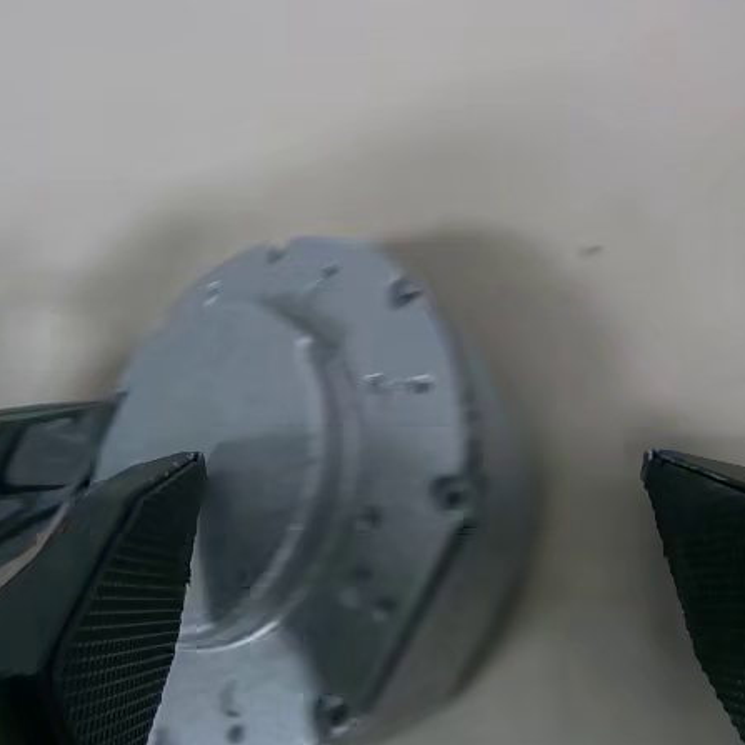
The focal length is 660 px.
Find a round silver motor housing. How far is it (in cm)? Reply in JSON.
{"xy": [369, 507], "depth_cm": 9.5}
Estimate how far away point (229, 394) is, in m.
0.11
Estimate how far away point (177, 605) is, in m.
0.09
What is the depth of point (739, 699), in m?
0.08
